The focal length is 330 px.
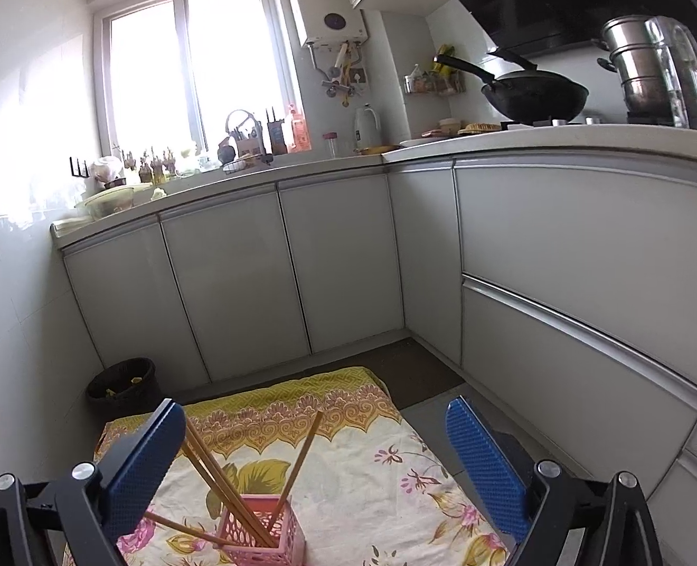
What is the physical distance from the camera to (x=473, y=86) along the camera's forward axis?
1234 millimetres

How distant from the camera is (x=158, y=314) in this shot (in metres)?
0.988

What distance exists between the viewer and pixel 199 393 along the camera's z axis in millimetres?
1112

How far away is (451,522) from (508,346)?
0.549m

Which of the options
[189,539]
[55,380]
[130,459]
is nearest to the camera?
[130,459]

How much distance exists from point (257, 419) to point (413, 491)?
1.070 ft

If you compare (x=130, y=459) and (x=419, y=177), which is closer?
(x=130, y=459)

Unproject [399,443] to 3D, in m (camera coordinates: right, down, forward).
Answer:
(0.086, 0.254, 0.472)

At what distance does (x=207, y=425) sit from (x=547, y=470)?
24.47 inches

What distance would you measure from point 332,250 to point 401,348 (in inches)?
20.27

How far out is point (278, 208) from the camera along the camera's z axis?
1.059 m

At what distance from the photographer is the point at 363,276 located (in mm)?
1233

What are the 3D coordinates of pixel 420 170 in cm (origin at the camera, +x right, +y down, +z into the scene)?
(22.9, -35.4, 96.3)

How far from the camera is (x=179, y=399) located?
1.085m

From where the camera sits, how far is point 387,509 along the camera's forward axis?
358mm

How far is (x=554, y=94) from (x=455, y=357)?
2.859 feet

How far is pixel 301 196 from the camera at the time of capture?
3.533 ft

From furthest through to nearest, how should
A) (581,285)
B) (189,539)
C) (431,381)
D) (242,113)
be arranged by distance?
(242,113)
(431,381)
(581,285)
(189,539)

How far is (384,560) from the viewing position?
28.0cm

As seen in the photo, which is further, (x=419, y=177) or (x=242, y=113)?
(x=242, y=113)

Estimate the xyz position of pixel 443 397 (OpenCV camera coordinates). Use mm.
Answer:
(325, 377, 1014)

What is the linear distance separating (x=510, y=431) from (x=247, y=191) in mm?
1109

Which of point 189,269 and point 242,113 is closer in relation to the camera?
point 189,269
